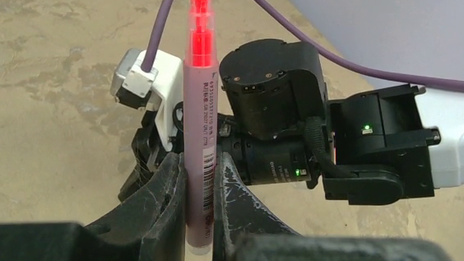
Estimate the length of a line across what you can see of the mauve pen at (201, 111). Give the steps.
Physical span ≈ 1.1 cm
Edges: (183, 111), (217, 111)
Apparent span = 217 - 183 = 34 px
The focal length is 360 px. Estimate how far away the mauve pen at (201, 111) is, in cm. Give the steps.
Distance = focal length * physical span / apparent span = 360 * 1.1 / 34 = 11.6 cm
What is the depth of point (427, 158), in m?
0.24
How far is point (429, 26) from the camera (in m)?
0.68
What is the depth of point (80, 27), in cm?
52.4
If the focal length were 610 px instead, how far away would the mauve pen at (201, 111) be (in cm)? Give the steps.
Distance = focal length * physical span / apparent span = 610 * 1.1 / 34 = 19.7 cm
